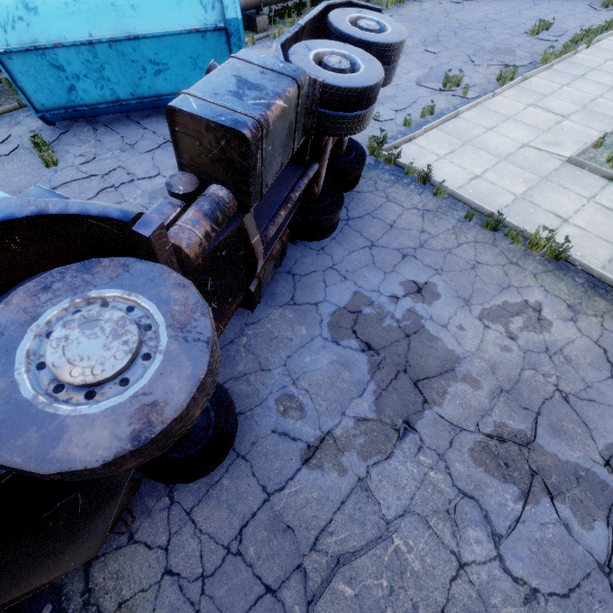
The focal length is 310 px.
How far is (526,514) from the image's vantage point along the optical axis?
3437 mm

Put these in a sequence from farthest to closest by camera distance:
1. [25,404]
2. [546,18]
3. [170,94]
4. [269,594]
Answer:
[546,18] > [170,94] > [269,594] > [25,404]

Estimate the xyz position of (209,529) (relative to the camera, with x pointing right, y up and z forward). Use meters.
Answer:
(-1.09, -2.51, 3.47)

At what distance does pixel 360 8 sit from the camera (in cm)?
515

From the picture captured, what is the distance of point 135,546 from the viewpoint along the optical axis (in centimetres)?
340

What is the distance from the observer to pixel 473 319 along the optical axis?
16.2 ft

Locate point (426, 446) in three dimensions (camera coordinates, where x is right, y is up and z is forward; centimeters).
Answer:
(151, -177, 390)

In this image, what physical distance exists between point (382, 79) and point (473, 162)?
4.63 meters

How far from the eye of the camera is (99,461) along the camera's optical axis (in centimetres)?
144

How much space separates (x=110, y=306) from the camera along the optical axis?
6.10ft

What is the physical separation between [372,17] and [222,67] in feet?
11.7

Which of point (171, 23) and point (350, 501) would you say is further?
point (171, 23)

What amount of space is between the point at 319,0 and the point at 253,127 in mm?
17647

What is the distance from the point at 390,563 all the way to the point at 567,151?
9280 millimetres

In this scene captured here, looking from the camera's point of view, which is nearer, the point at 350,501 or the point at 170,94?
the point at 350,501

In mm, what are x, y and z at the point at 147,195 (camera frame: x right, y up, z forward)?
(-3569, 2505, 6925)

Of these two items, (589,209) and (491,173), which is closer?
(589,209)

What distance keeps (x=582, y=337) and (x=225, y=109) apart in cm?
574

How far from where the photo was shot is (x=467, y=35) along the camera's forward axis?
12.2 m

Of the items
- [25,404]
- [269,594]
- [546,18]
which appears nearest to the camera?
[25,404]

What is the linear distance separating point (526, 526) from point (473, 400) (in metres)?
1.40

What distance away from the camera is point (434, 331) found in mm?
4827

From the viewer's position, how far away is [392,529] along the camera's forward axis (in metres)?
3.44
